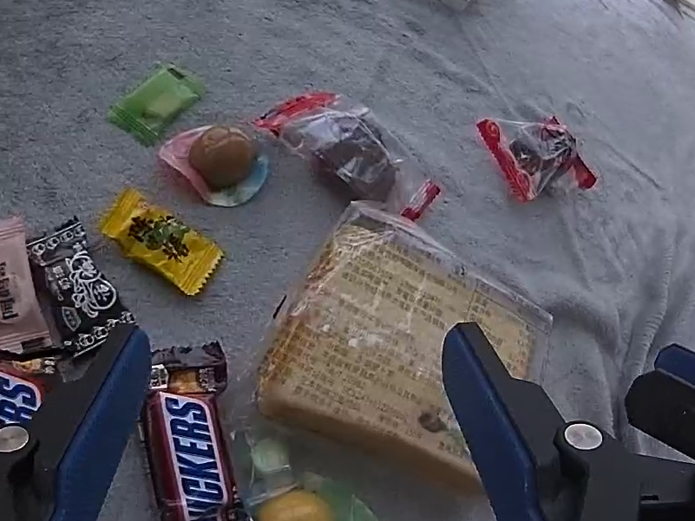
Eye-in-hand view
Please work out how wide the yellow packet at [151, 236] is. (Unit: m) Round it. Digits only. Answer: 0.02
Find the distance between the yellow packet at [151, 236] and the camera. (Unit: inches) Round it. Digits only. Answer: 8
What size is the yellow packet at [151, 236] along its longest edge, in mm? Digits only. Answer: 47
